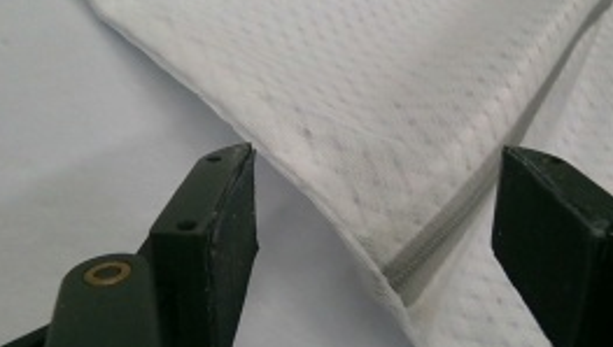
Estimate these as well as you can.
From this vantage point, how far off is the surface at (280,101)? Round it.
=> Roughly 0.15 m from the viewpoint.
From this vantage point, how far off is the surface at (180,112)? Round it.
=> Roughly 0.15 m from the viewpoint.
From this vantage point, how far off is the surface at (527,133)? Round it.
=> Roughly 0.18 m from the viewpoint.
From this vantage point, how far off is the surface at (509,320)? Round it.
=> Roughly 0.14 m from the viewpoint.
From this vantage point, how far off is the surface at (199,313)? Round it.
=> Roughly 0.07 m from the viewpoint.
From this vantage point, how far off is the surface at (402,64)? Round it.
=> Roughly 0.17 m from the viewpoint.
